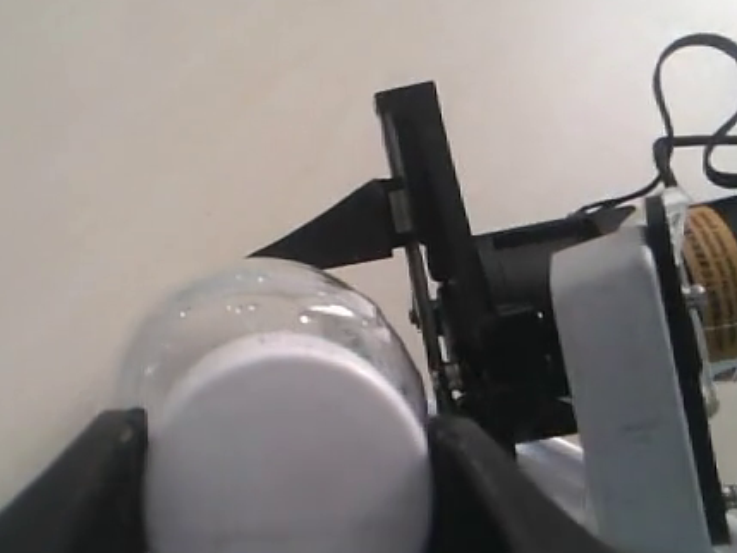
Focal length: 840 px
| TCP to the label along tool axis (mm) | 123 |
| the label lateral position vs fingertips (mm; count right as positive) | +119 |
